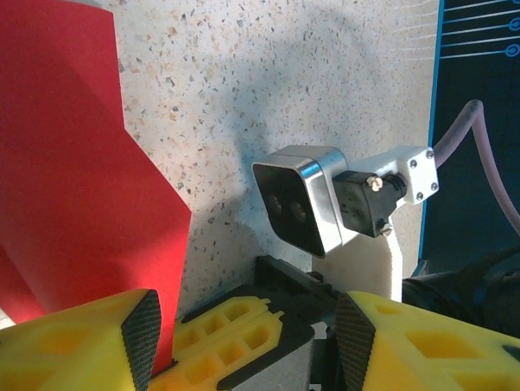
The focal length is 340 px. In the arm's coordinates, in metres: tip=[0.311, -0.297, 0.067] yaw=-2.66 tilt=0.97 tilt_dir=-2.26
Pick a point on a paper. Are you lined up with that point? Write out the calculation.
Paper: at (53, 175)
Going straight down, the gripper lands at: (143, 265)
Gap right in the picture ~ -0.027 m
Gap up in the picture ~ 0.035 m
Picture right, in the arm's axes = (cos(yaw), sin(yaw)) = (cos(-2.66), sin(-2.66)) = (-0.886, -0.463)
Picture up, in the arm's axes = (-sin(yaw), cos(yaw)) = (0.463, -0.886)
Move = gap right * picture right + gap up * picture up = -0.027 * (-0.886, -0.463) + 0.035 * (0.463, -0.886) = (0.040, -0.019) m
Goal = tip + move = (0.311, -0.297) + (0.040, -0.019) = (0.351, -0.316) m
Length of the move = sqrt(0.040**2 + (-0.019)**2) = 0.044 m
Lined up (within 0.02 m)? 0.044 >= 0.02, so no
